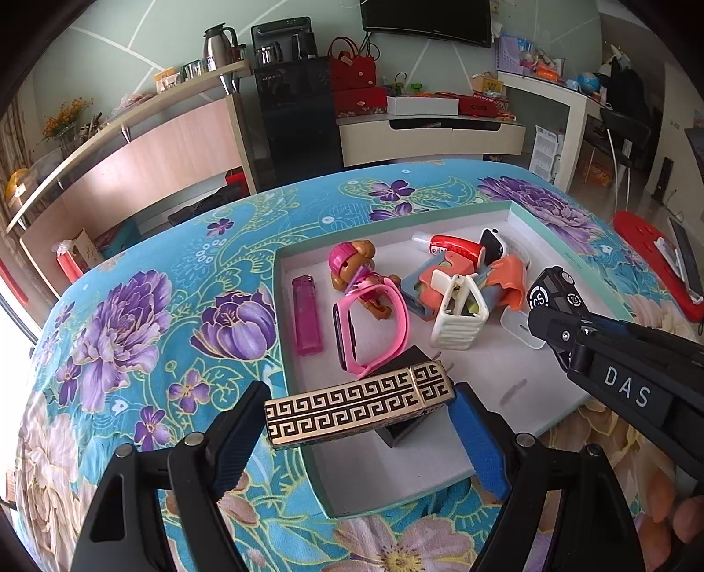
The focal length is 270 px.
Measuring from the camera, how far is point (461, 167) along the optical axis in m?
0.399

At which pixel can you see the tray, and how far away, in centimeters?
[469,396], 9.6 centimeters

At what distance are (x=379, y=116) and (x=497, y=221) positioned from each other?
4.046 feet

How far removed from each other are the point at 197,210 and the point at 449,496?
1126 millimetres

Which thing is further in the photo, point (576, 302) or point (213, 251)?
point (213, 251)

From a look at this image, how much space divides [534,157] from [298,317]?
191.8 cm

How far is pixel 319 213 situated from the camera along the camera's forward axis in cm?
32.9

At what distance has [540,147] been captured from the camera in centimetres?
119.7

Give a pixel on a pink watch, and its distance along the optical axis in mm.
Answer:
[364, 328], 213 mm

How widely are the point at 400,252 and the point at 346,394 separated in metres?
0.192

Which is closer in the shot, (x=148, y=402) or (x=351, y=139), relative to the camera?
(x=148, y=402)

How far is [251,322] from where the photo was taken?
0.761 feet

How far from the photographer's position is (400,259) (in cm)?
26.1

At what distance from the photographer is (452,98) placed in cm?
111.9

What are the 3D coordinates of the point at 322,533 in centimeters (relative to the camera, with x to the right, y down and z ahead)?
(-2.0, 13.1, 11.8)

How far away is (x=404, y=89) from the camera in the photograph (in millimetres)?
1228

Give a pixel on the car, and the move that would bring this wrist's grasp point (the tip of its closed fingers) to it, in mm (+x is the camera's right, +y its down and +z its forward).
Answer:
(551, 292), offset (118, -46, 2)

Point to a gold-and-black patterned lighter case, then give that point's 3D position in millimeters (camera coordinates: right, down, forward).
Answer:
[359, 406], at (1, 38, 103)

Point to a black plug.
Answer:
[407, 425]

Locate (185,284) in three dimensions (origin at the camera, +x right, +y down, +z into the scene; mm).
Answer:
(-202, -31, 271)

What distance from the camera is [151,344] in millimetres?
220

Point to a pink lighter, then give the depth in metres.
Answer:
(307, 315), 0.218 metres

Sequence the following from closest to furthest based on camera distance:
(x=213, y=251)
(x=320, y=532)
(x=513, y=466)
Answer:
(x=513, y=466)
(x=320, y=532)
(x=213, y=251)
